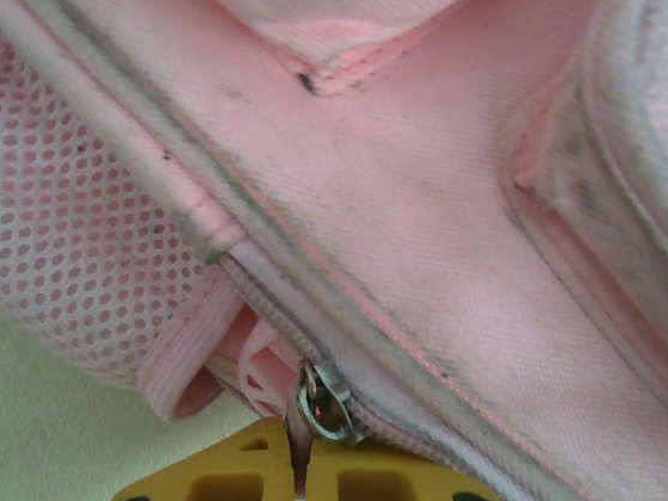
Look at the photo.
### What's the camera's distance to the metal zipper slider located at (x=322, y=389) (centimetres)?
7.2

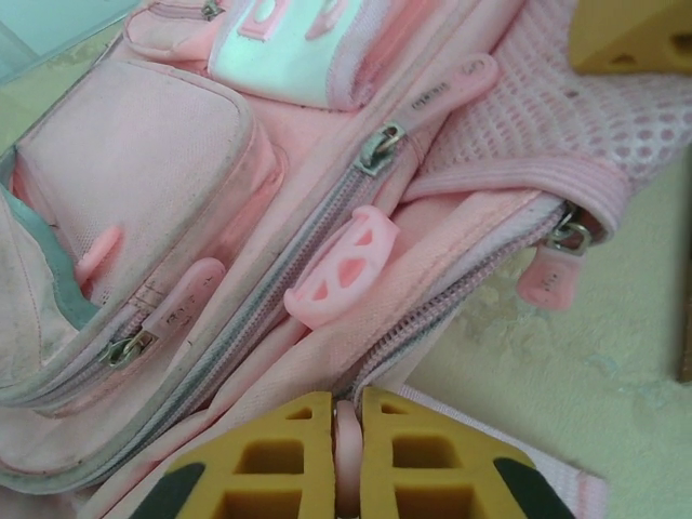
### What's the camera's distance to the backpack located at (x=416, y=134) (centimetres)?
11.1

